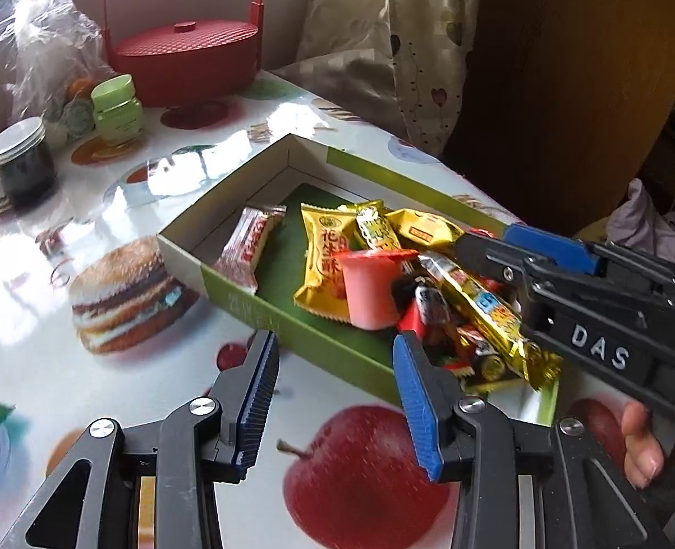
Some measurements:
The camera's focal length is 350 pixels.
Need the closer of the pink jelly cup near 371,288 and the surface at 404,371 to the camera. the surface at 404,371
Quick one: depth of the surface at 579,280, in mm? approximately 98mm
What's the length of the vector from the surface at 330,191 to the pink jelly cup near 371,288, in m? approximately 0.122m
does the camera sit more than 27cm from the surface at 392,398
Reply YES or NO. NO
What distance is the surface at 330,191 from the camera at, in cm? approximately 27.6cm
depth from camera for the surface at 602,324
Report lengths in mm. approximately 79mm
